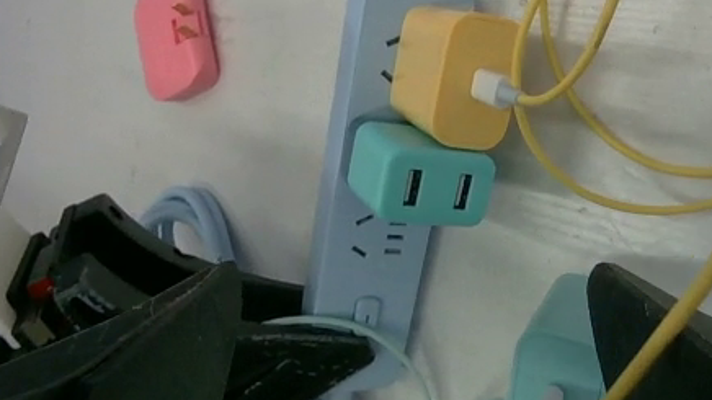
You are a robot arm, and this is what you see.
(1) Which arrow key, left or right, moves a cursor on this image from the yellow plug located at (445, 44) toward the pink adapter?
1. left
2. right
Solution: 1
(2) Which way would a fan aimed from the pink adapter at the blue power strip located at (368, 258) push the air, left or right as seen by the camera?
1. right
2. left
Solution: 1
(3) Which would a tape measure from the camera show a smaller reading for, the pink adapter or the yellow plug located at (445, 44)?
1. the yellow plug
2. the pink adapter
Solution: 1
